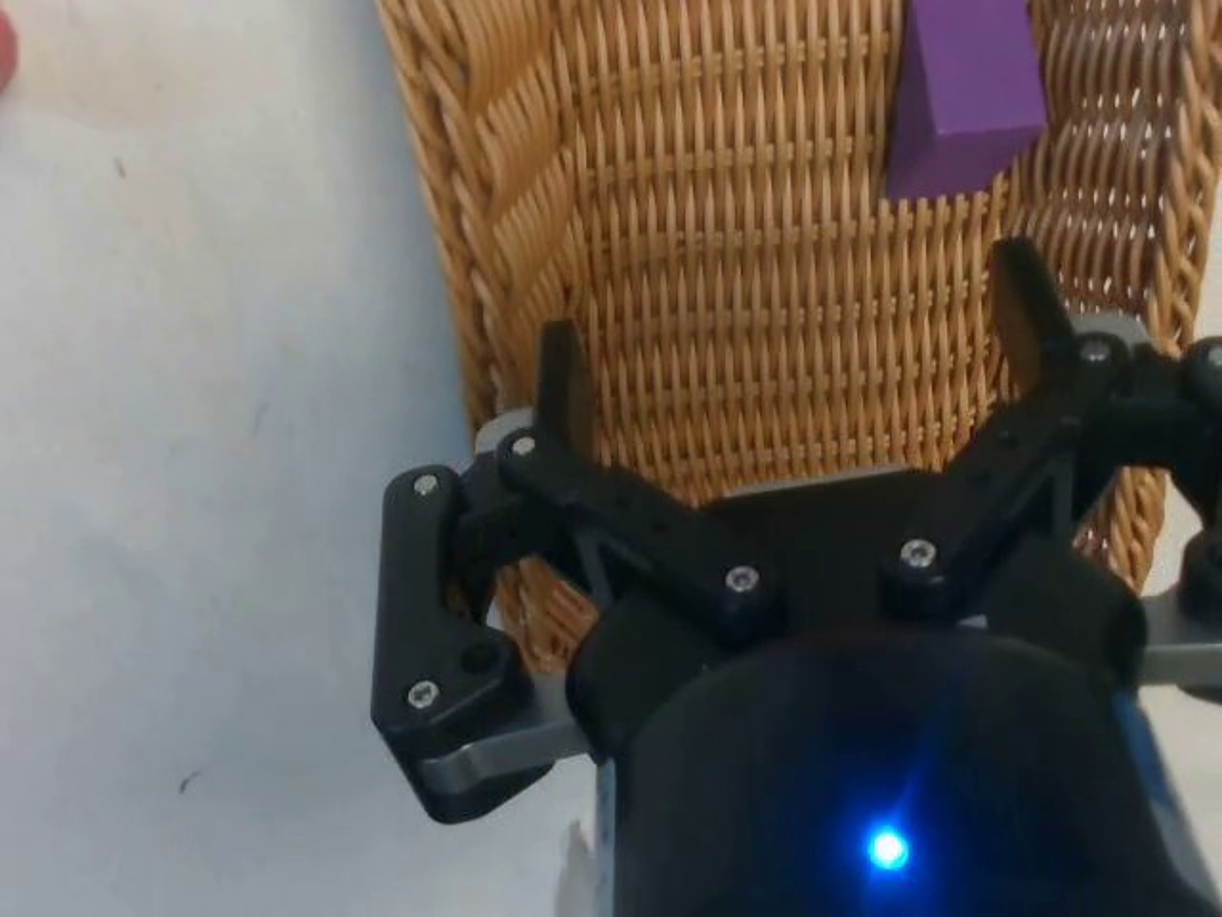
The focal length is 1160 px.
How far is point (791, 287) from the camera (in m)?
0.345
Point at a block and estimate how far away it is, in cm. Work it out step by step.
Pixel: (969, 109)
Endpoints: (898, 100), (1043, 100)
Apparent size = 1043 - 898 = 145 px
Actual size ~ 3.6 cm
Distance = focal length * actual size / apparent size = 1160 * 3.6 / 145 = 28.8 cm
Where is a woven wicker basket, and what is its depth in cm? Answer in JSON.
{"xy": [655, 172], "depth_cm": 32.6}
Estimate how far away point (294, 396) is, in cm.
36.8
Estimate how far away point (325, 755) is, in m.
0.455
